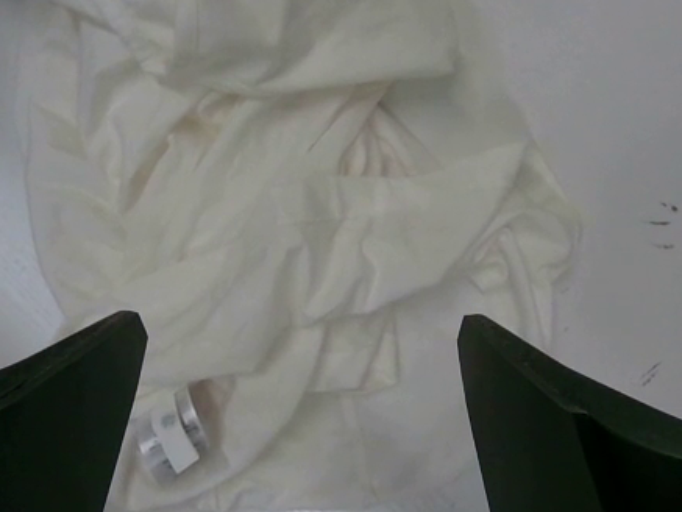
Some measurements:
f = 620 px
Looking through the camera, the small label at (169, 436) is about 0.307 metres away.
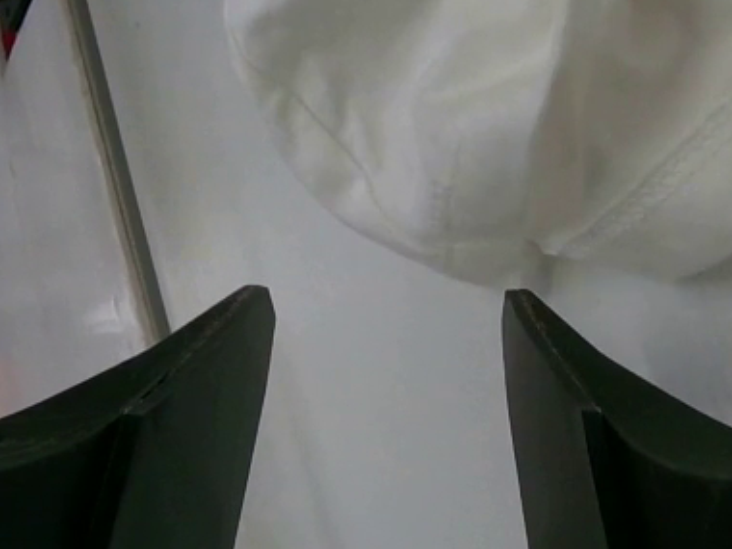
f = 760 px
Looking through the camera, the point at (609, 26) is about 0.138 metres away.
